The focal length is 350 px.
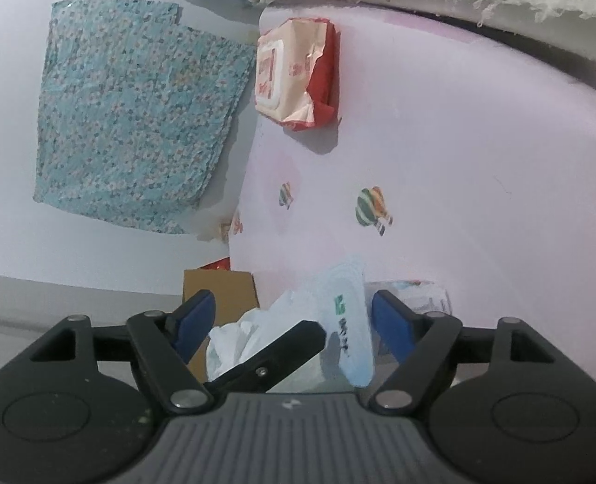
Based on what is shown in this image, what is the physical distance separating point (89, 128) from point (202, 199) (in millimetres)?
781

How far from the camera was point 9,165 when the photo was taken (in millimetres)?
1517

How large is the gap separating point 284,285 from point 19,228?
2.096 m

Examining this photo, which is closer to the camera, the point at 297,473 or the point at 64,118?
the point at 297,473

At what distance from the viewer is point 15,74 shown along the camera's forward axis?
127.9 centimetres

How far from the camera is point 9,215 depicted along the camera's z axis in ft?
5.388

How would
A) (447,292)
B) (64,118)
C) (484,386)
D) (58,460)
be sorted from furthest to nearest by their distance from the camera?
(64,118)
(447,292)
(484,386)
(58,460)

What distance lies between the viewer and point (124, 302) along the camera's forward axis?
196.4cm

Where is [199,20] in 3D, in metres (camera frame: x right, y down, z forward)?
(-0.499, -1.112, 1.433)

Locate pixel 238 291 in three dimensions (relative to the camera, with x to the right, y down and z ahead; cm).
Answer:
(-11.1, 9.3, 63.4)

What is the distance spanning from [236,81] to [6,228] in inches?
68.28

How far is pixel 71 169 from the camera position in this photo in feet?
5.319

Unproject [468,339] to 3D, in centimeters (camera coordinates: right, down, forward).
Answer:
(4.6, 2.7, 8.3)

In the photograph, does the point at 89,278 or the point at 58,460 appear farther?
the point at 89,278

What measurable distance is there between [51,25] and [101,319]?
1779 millimetres

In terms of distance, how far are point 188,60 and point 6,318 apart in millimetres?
1911

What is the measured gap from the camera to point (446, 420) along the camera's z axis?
5.1cm

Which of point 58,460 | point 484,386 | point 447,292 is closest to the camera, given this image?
point 58,460

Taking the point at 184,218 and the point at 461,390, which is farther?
the point at 184,218

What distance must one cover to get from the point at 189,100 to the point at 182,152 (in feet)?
0.954

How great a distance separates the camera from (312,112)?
0.358 m

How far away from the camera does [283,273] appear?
0.540m

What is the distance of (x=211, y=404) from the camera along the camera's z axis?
2.31 inches
